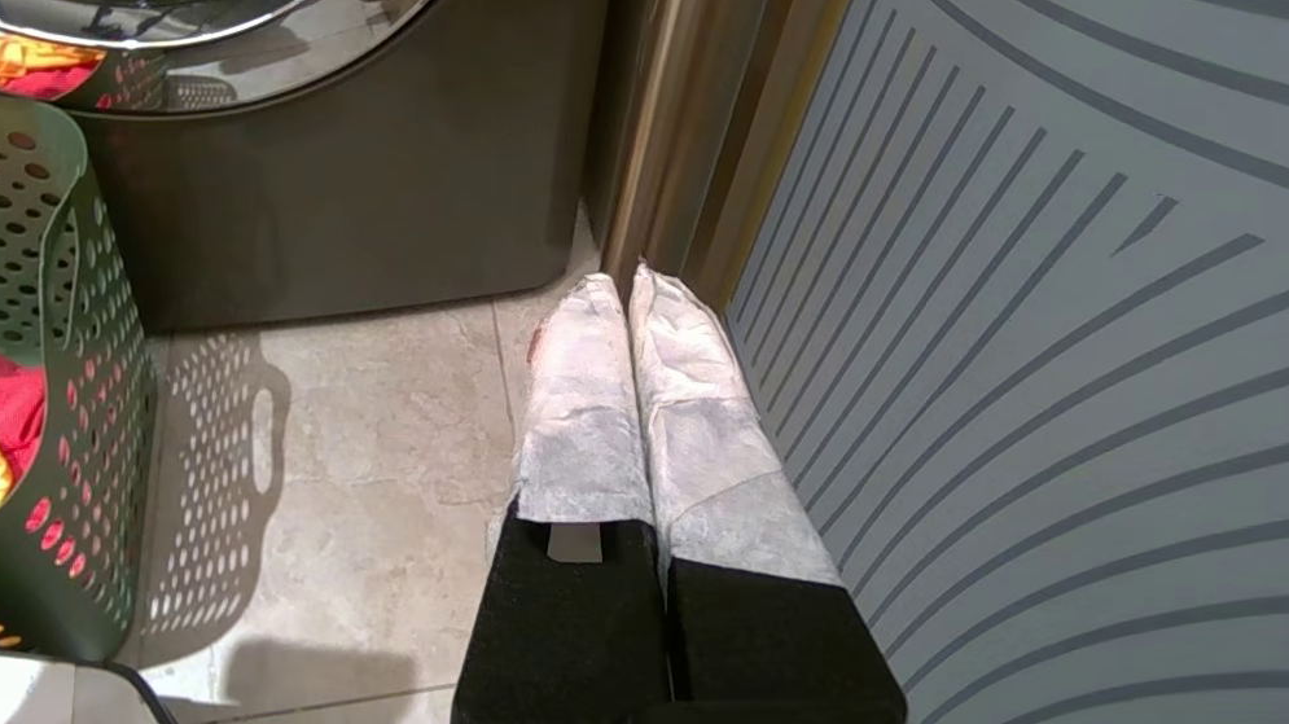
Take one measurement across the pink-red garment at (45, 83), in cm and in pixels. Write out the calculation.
True span ≈ 5.9 cm
Edge pixels: (4, 89), (85, 79)
Apparent span = √((85 - 4)² + (89 - 79)²) = 82 px
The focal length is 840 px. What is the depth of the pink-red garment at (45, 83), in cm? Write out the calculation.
Distance from the camera = focal length · true span / apparent span = 840 · 5.9 / 82 = 60.4 cm
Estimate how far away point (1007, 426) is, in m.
0.20
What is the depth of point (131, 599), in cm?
69.5
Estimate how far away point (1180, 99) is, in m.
0.15
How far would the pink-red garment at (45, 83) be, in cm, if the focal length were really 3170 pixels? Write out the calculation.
Distance from the camera = focal length · true span / apparent span = 3170 · 5.9 / 82 = 228.1 cm
